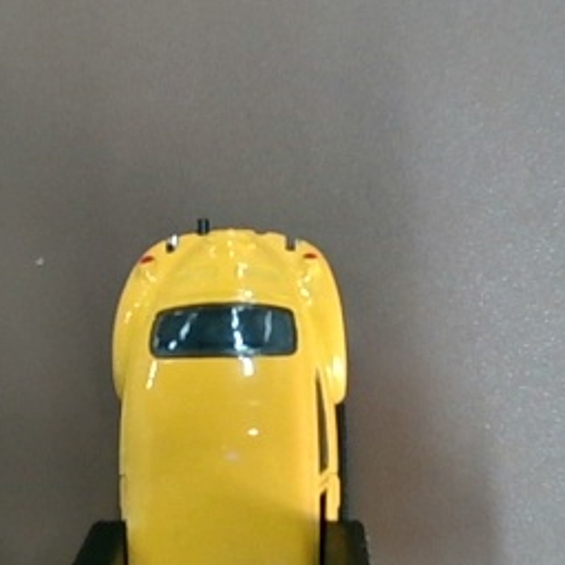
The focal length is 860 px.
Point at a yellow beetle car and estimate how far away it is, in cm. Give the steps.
Location: (230, 325)
Endpoints: (122, 493), (340, 493)
Apparent span = 340 - 122 = 218 px
Actual span: about 3.9 cm
Depth = focal length * actual span / apparent span = 860 * 3.9 / 218 = 15.4 cm
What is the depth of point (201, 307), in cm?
14.6
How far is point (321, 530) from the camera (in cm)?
15.2
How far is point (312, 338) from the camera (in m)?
0.15
